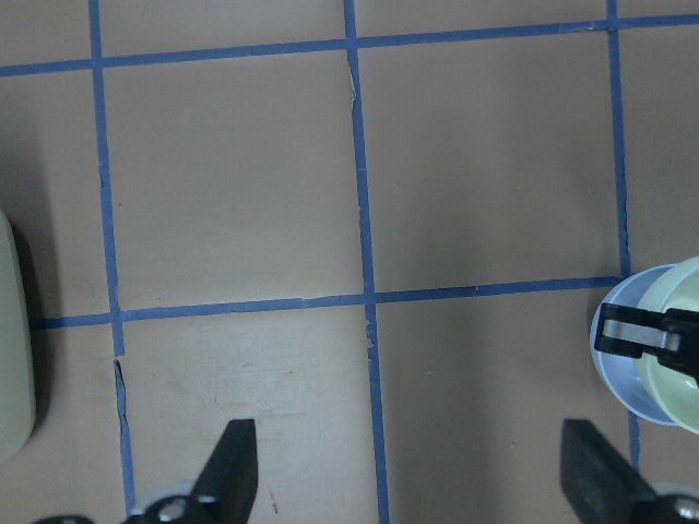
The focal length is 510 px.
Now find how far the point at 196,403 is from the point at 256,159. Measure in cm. 24.0
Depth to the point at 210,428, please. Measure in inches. 19.2
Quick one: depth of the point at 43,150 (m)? 0.482
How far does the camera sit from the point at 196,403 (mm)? 486
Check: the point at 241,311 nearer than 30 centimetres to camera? No
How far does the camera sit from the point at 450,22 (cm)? 47.1
